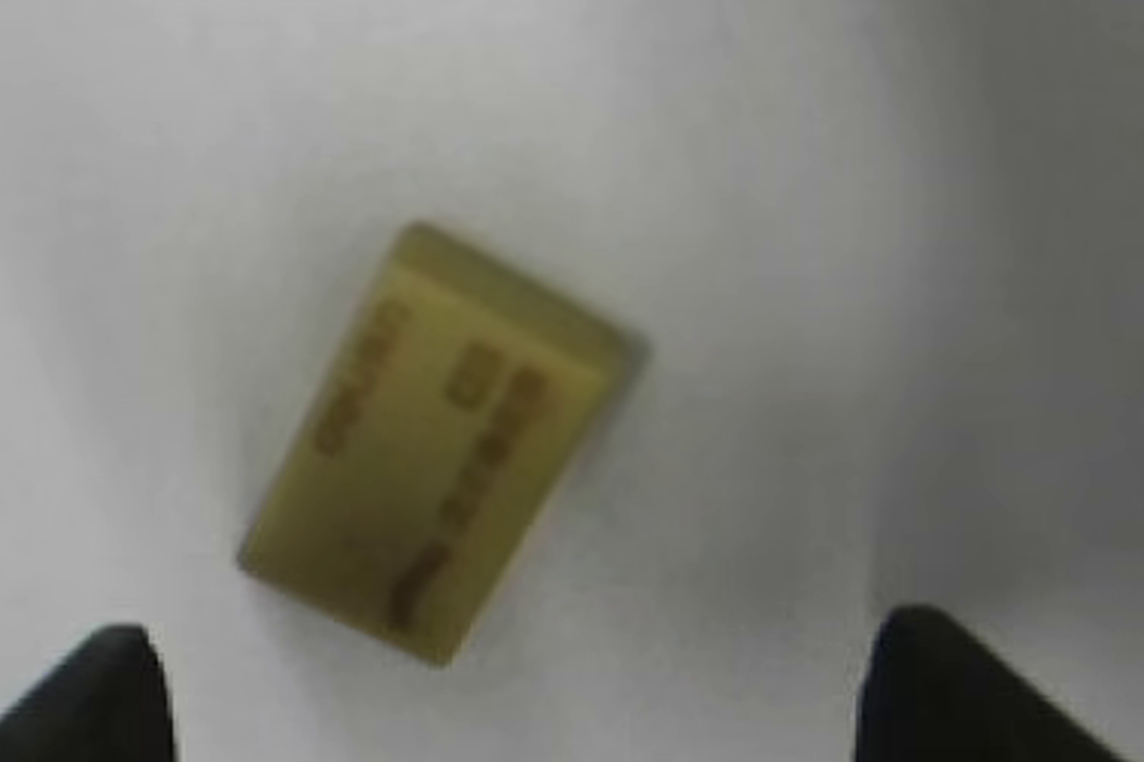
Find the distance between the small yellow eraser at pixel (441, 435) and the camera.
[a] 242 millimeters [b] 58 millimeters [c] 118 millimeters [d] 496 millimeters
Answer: [c] 118 millimeters
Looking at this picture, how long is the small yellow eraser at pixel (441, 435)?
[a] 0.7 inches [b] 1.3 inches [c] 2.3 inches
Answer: [b] 1.3 inches
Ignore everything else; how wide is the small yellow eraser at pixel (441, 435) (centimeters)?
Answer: 2.0 centimeters
